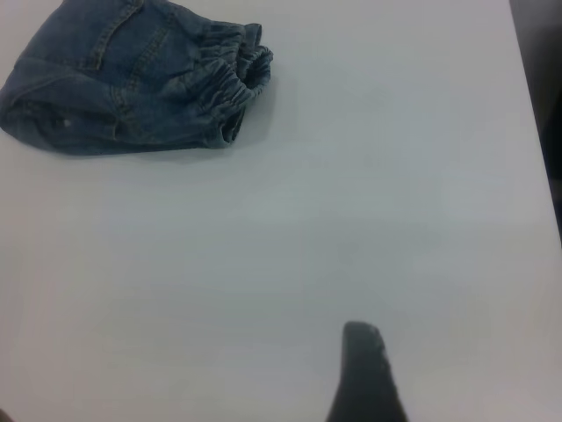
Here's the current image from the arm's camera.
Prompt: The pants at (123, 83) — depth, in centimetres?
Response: 52.4

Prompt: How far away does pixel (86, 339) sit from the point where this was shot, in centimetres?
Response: 42.4

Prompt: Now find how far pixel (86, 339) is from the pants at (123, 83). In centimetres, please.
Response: 24.7

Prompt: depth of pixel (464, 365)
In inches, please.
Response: 15.6

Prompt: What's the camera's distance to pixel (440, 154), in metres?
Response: 0.499

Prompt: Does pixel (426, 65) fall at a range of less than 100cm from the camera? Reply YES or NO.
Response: YES

